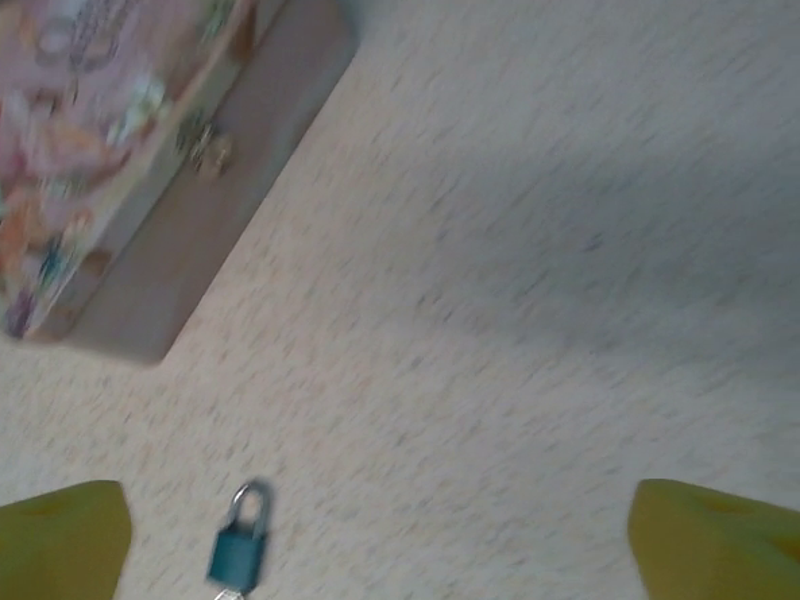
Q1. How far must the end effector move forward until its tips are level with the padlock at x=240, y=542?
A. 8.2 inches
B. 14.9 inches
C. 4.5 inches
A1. C. 4.5 inches

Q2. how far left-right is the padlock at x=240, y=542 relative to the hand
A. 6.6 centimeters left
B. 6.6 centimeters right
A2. A. 6.6 centimeters left

